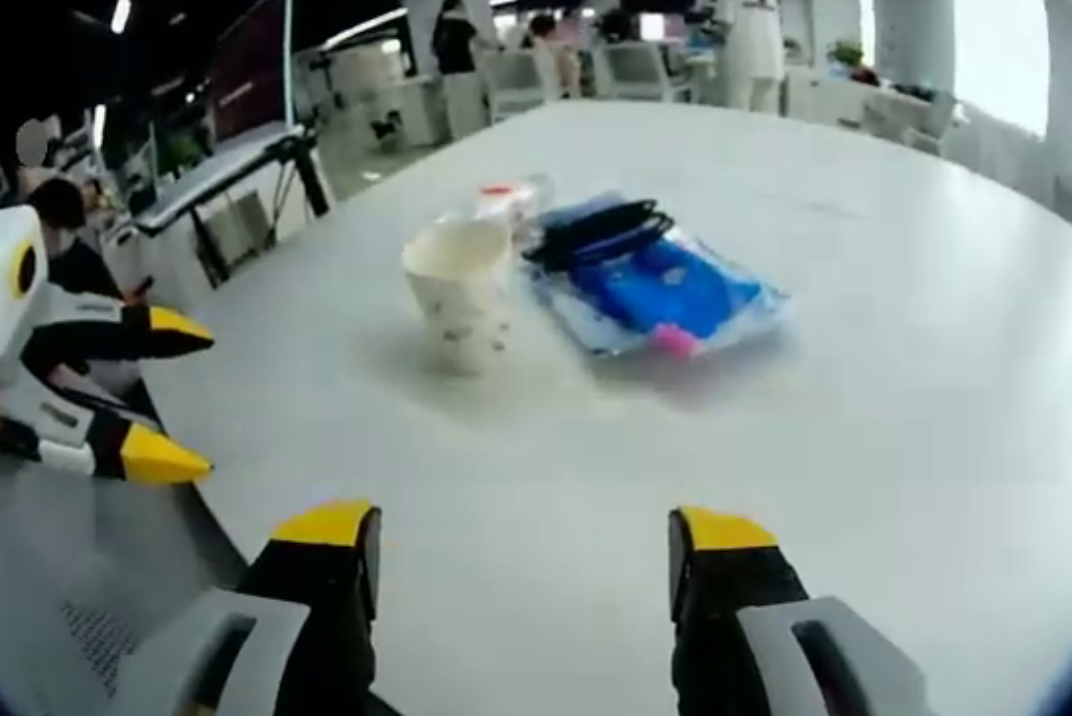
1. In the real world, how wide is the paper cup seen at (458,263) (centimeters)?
Looks like 5.2 cm.
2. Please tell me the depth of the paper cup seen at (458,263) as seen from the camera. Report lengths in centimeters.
28.0 cm, roughly.
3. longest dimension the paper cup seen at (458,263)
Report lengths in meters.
Roughly 0.099 m at its longest.
